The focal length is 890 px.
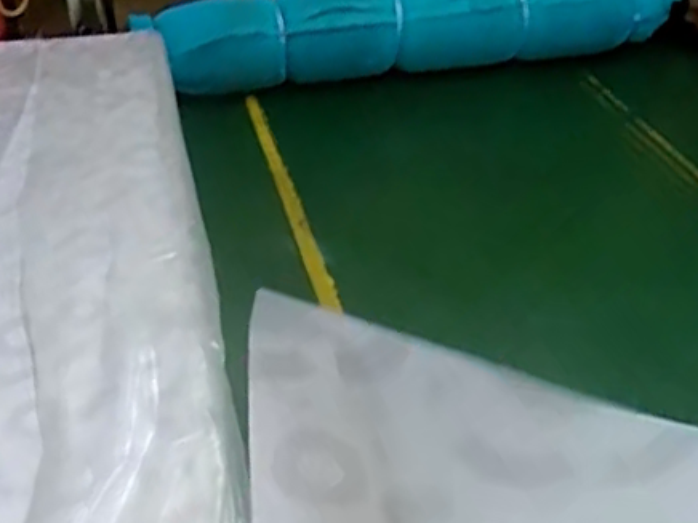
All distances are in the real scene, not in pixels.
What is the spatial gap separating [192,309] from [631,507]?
0.415 metres

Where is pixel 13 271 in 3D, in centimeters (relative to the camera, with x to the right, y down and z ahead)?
(-26.8, 0.7, 69.9)

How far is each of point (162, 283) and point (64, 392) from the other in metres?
0.122

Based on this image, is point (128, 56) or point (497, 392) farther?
point (128, 56)

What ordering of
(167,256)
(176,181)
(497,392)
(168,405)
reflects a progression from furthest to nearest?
1. (176,181)
2. (167,256)
3. (168,405)
4. (497,392)

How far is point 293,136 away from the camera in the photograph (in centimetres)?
120.8

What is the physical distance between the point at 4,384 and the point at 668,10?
1051 mm

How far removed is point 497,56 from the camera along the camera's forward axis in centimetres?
122.7

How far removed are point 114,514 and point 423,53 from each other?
83.9cm

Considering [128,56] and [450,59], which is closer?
[128,56]

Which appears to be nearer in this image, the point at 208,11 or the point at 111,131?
the point at 111,131

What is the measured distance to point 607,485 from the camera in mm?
269

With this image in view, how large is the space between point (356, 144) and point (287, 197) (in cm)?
28.4

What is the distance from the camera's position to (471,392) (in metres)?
0.270

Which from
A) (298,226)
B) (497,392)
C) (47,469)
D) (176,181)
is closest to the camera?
(497,392)

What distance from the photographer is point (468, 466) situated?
0.281 meters

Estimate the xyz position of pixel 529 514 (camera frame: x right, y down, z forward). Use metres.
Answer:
(0.056, 0.079, 0.281)

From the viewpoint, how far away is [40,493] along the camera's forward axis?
51.0 centimetres

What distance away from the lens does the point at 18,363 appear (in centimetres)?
60.8

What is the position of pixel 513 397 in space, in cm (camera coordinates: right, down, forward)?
(4.8, 4.0, 26.4)

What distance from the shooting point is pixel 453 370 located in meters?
0.270

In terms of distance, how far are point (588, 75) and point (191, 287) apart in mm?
771

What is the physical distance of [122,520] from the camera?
511 millimetres
